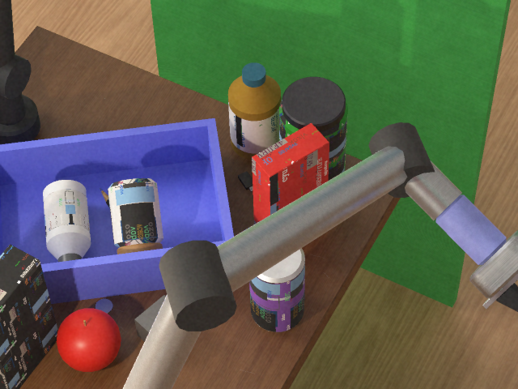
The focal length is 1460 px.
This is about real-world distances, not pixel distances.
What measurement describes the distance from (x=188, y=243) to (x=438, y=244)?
52.30 inches

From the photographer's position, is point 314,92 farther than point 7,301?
Yes

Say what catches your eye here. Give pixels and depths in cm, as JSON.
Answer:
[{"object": "plug", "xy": [246, 181], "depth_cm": 190.5}, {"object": "can", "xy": [279, 294], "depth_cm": 170.4}]

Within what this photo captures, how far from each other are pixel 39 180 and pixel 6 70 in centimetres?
16.1

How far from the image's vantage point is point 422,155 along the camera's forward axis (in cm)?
154.1

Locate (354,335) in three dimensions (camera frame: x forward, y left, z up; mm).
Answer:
(2655, -173, -257)

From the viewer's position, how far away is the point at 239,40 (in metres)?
2.386

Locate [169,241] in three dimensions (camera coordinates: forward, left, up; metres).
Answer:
(1.857, 0.114, -0.059)

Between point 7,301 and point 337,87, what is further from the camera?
point 337,87

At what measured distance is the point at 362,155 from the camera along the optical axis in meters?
2.459

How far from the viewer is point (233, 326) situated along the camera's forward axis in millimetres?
1787

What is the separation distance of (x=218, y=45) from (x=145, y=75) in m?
0.425

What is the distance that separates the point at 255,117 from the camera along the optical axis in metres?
1.856

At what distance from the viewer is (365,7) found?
216.7cm

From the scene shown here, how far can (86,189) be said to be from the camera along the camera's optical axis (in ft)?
6.252

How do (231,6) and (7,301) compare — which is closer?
(7,301)

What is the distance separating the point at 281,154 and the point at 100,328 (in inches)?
11.62

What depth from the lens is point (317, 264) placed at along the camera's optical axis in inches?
72.28
